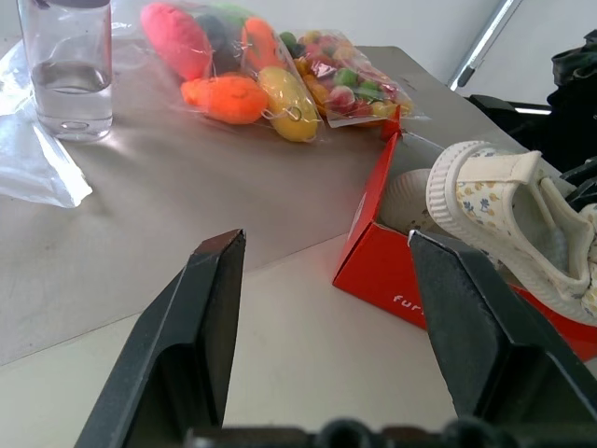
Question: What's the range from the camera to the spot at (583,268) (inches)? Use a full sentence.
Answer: Along the camera's viewing axis, the spot at (583,268) is 8.4 in out.

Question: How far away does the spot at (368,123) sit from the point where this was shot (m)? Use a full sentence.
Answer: The spot at (368,123) lies at roughly 0.444 m from the camera.

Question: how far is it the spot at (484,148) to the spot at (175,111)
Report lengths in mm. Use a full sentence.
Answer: In the real scene, the spot at (484,148) and the spot at (175,111) are separated by 283 mm, point to point.

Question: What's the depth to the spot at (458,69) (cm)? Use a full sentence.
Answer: The z-distance from the camera to the spot at (458,69) is 98.1 cm.

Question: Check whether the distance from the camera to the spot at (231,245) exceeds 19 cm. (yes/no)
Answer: No

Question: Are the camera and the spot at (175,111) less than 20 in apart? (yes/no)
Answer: Yes

